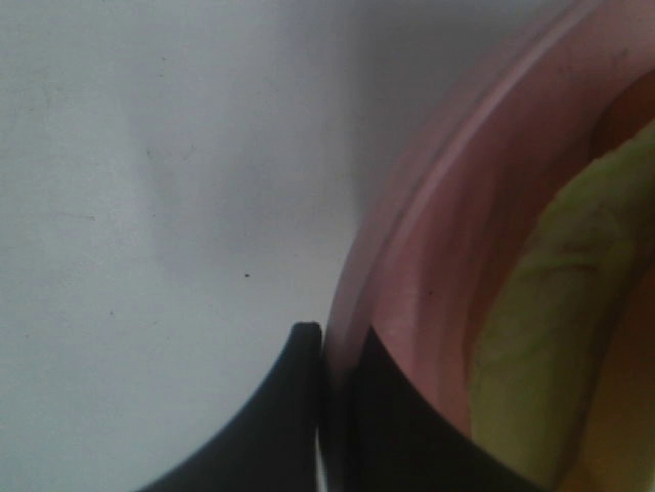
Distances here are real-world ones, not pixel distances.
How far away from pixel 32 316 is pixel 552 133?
177 mm

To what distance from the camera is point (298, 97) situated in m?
0.18

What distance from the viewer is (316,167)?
0.19 meters

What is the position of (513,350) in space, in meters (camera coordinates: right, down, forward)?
(0.045, 0.030, 0.124)

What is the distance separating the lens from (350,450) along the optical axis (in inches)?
3.58

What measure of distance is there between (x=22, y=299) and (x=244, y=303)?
0.08 meters

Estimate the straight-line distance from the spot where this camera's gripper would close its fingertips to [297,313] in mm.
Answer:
81

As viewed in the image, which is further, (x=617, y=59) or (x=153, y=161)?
(x=153, y=161)

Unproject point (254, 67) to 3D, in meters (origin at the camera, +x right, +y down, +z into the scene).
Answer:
(-0.025, -0.054, 0.175)

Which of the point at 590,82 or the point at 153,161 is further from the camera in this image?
the point at 153,161

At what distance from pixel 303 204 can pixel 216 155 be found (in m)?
0.04

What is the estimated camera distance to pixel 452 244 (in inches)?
4.78

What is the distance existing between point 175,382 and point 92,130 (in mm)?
98

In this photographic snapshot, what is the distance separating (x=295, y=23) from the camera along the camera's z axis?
174 millimetres

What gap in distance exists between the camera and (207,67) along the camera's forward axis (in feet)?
0.56

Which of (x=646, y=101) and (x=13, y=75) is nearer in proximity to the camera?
(x=646, y=101)

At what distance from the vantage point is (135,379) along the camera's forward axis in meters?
0.20

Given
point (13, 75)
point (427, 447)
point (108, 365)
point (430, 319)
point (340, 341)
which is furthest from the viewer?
point (108, 365)

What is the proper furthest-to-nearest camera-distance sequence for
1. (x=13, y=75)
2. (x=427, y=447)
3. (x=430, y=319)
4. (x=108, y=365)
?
(x=108, y=365) → (x=13, y=75) → (x=430, y=319) → (x=427, y=447)

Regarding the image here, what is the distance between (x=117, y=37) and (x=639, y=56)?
0.484 feet

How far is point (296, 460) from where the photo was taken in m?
0.07

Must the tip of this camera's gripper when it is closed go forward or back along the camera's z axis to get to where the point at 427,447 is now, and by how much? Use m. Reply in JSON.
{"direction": "back", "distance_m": 0.051}

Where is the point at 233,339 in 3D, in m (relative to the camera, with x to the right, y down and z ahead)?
(-0.036, 0.044, 0.198)

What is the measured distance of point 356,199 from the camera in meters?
0.19

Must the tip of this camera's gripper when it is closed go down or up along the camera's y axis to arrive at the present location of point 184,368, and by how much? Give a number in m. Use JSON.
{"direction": "down", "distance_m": 0.023}

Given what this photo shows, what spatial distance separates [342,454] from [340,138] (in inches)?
4.58

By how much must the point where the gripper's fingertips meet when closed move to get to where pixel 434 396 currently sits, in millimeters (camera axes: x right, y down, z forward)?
(28, 13, 12)
